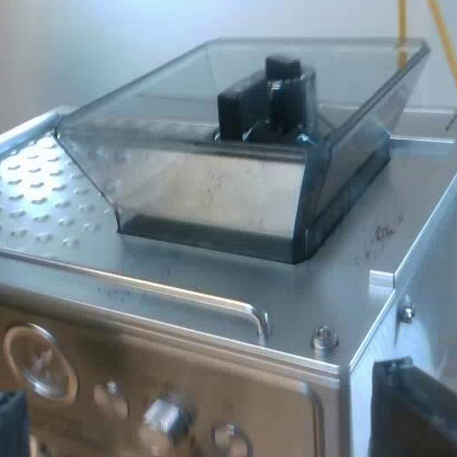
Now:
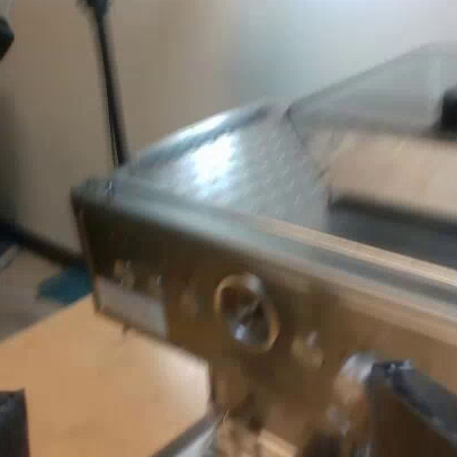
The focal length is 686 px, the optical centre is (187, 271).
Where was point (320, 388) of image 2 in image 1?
[132, 437]
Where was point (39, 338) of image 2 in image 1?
out of view
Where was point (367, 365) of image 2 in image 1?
[171, 411]
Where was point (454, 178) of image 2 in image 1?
[235, 190]
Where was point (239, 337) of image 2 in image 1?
[39, 391]
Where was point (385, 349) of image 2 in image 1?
[187, 390]
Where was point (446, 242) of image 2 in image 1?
[240, 259]
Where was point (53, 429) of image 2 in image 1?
out of view
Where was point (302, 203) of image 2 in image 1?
[91, 229]
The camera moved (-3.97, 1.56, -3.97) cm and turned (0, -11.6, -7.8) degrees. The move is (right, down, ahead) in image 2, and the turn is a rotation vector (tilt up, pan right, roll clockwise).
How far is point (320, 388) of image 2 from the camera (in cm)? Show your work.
Same point in image 1: (132, 437)
Lens distortion: small
Corrected for the turn = (132, 437) rotated by (0, 11.6, 7.8) degrees = (249, 438)
Parallax in x = 249 − 320 = -71 px
Pixels from centre = 249 − 187 = 62 px
Depth = (focal length × move right − pixels from centre × move ahead) / parallax = (686 × (-3.97) − 62 × (-3.97)) / (-71) = (-2723.42 − (-246.14)) / (-71) = -2477.28 / (-71) = 34.9 cm
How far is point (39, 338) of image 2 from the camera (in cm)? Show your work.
Same point in image 1: out of view, so can't triangulate
Depth ≈ 88.5 cm
